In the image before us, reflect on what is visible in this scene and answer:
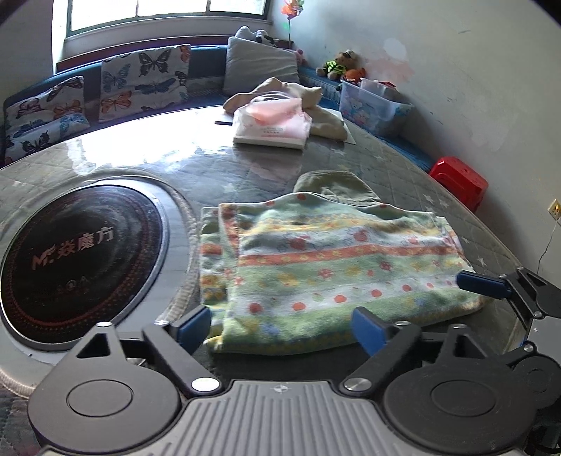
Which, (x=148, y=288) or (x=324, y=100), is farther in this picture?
(x=324, y=100)

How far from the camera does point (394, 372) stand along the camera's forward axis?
6.7cm

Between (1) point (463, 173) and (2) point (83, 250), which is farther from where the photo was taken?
(1) point (463, 173)

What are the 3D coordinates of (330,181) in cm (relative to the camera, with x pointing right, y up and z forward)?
(6.3, 8.3, 33.0)

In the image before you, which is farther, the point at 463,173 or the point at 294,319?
the point at 463,173

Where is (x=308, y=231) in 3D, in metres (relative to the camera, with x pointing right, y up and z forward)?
(0.025, 0.013, 0.252)

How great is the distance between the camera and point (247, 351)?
0.565 feet

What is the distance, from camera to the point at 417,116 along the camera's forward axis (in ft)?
4.54

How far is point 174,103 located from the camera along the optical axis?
1420 mm

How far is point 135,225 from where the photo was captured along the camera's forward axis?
25.7 centimetres

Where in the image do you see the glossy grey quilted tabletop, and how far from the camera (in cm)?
(147, 150), 36.2 cm

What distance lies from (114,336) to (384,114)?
1637mm

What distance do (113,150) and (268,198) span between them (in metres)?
0.29

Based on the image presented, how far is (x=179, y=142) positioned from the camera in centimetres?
38.8

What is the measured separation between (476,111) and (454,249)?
1402 mm

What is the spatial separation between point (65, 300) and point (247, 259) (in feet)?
0.60

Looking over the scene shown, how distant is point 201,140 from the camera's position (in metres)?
0.40

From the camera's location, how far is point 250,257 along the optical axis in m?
0.22
